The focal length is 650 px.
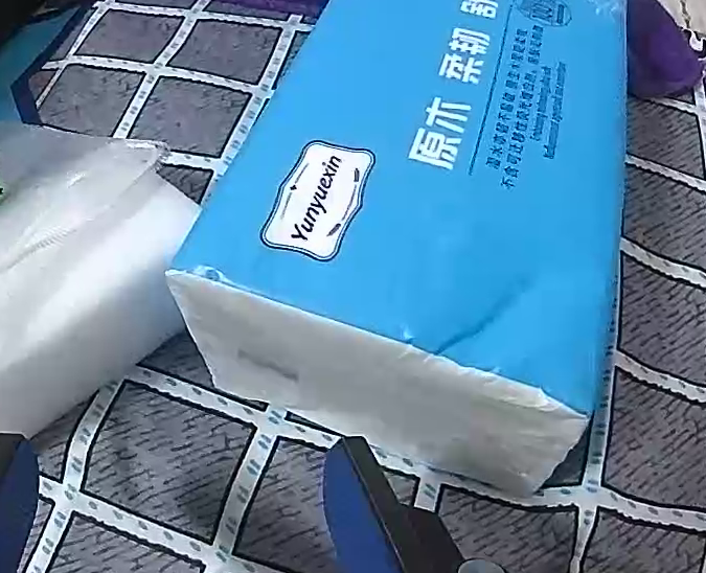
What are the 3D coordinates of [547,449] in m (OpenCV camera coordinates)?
(0.041, 0.032, 0.125)

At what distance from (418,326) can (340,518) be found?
0.037 meters

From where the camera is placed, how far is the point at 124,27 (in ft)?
0.801

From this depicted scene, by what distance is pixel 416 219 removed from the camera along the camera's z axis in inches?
4.89

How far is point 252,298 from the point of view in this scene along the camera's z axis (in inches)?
4.66

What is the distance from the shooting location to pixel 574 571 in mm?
137

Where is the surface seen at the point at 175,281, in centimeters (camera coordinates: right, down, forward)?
(-3.5, -0.1, 12.4)

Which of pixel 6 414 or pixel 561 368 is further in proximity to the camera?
pixel 6 414

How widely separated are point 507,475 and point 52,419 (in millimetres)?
113

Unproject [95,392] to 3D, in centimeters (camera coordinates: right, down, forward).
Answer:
(-6.7, 2.9, 15.9)

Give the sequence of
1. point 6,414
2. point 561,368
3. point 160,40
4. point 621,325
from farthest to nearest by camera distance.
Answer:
point 160,40 → point 621,325 → point 6,414 → point 561,368

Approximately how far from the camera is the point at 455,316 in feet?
0.379

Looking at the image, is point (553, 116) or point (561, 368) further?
point (553, 116)

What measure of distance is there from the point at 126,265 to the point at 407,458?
0.083 metres

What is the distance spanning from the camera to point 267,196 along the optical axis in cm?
12.9

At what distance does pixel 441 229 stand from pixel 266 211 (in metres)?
0.035

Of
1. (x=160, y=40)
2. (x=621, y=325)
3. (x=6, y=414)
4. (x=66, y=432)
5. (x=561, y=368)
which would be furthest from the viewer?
(x=160, y=40)

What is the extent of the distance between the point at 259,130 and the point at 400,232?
42 millimetres

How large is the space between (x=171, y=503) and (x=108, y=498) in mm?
17

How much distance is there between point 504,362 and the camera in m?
0.113

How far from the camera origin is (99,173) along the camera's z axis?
0.533ft

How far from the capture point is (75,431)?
154 mm

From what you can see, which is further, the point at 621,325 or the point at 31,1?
the point at 31,1
